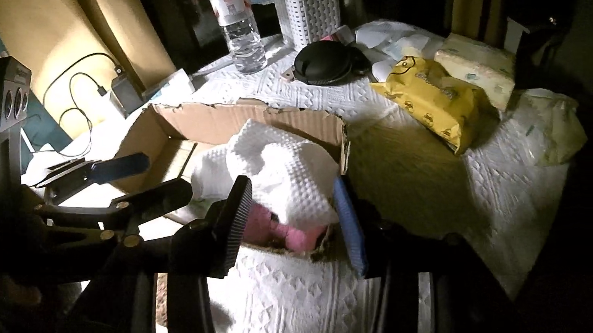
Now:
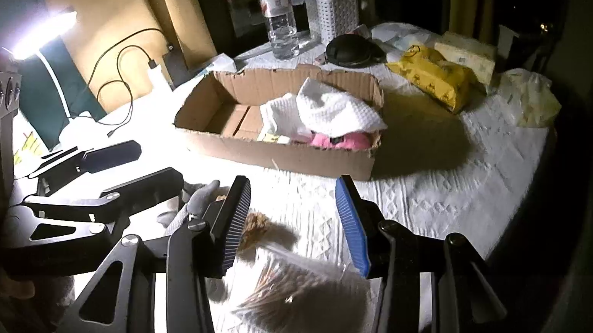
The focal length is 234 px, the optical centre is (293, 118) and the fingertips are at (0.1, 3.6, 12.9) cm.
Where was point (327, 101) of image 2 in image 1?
[265, 162]
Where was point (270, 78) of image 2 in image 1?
[210, 114]
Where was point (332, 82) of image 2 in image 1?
[284, 123]
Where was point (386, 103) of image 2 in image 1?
[365, 143]
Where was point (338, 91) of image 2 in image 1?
[288, 140]
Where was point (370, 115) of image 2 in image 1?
[312, 199]
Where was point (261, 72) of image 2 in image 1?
[199, 108]
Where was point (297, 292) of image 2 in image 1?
out of view
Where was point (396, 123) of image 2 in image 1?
[375, 175]
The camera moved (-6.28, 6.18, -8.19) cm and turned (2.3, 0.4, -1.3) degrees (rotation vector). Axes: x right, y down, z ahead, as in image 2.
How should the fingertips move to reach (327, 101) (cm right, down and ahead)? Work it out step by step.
In image 1: (265, 162)
Lens distortion: small
Corrected for the turn = (265, 162) rotated by (-2.3, -0.4, 1.3) degrees = (262, 171)
Shift in y = 171 - 101 = 70 px
Pixels from centre = 171 - 118 = 53 px
Depth = (focal length · move down - pixels from centre · move ahead) / shift = (234 · 6.18 - 53 · (-8.19)) / 70 = (1446.12 - (-434.07)) / 70 = 1880.19 / 70 = 26.9 cm
Right of the camera = (x - centre x) · depth / focal length = (327 - 293) · 26.9 / 234 = 3.9 cm
Down from the camera = (y - centre y) · depth / focal length = (101 - 118) · 26.9 / 234 = -2.0 cm
From the fingertips = (right, down, depth) - fingertips = (3.9, -2.0, 26.9) - (0.1, 3.6, 12.9) = (3.8, -5.6, 14.0) cm
Between the fingers? no
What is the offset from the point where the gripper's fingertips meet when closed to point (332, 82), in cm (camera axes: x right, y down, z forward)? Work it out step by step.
In image 1: (284, 123)
Lens distortion: small
Corrected for the turn = (284, 123) rotated by (-2.3, -0.4, 1.3) degrees = (282, 132)
Shift in x = 282 - 332 = -50 px
Pixels from centre = 282 - 293 = -11 px
Depth = (focal length · move right - pixels from centre · move ahead) / shift = (234 · (-6.28) - (-11) · (-8.19)) / (-50) = (-1469.52 - 90.09) / (-50) = -1559.61 / (-50) = 31.2 cm
Right of the camera = (x - centre x) · depth / focal length = (332 - 293) · 31.2 / 234 = 5.2 cm
Down from the camera = (y - centre y) · depth / focal length = (82 - 118) · 31.2 / 234 = -4.8 cm
From the fingertips = (right, down, depth) - fingertips = (5.2, -4.8, 31.2) - (0.1, 3.6, 12.9) = (5.1, -8.4, 18.3) cm
Between the fingers? no
